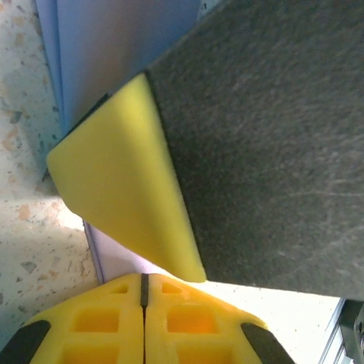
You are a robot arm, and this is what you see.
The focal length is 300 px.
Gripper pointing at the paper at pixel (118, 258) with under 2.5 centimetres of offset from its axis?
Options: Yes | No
Yes
